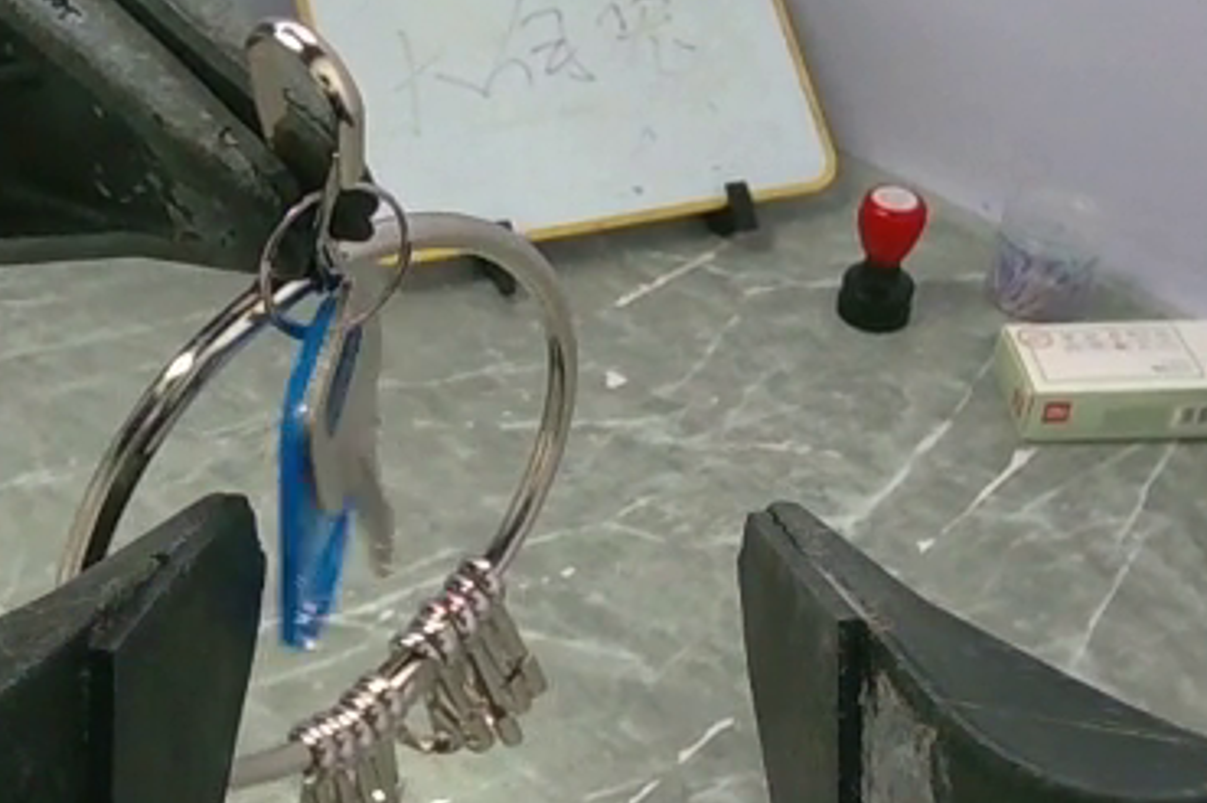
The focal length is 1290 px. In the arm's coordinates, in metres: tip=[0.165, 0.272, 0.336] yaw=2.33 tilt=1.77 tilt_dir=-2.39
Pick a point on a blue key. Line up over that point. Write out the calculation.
Blue key: at (311, 501)
Spot straight below the gripper: below the image
Offset right in the image ≈ -0.023 m
Offset up in the image ≈ -0.001 m
Image right, in the arm's axes = (cos(yaw), sin(yaw)) = (cos(2.33), sin(2.33)) = (-0.688, 0.725)
Image up, in the arm's axes = (-sin(yaw), cos(yaw)) = (-0.725, -0.688)
Move = offset right × image right + offset up × image up = -0.023 × (-0.688, 0.725) + (-0.001) × (-0.725, -0.688) = (0.017, -0.016) m
New position = tip + move = (0.165, 0.272) + (0.017, -0.016) = (0.182, 0.256) m
Distance to move = √(0.017² + (-0.016)²) = 0.023 m
Lined up before the move (within 0.02 m)? 0.023 ≥ 0.02, so no
